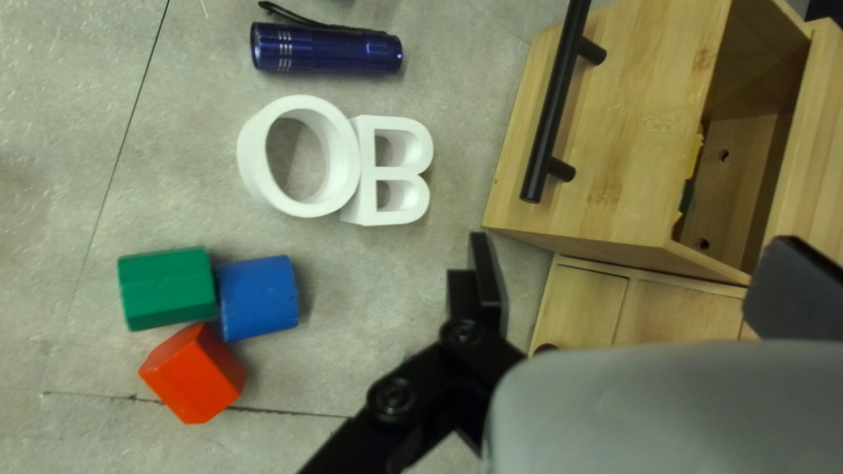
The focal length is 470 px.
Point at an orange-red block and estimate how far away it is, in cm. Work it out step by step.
Location: (191, 371)
Edge pixels: (165, 341), (224, 407)
Apparent size = sqrt((224 - 165)^2 + (407 - 341)^2) = 89 px
Real size ≈ 4.9 cm
Depth = focal length * real size / apparent size = 470 * 4.9 / 89 = 25.9 cm
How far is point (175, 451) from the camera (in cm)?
27.3
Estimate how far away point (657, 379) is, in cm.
7.5
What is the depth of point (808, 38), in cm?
27.2
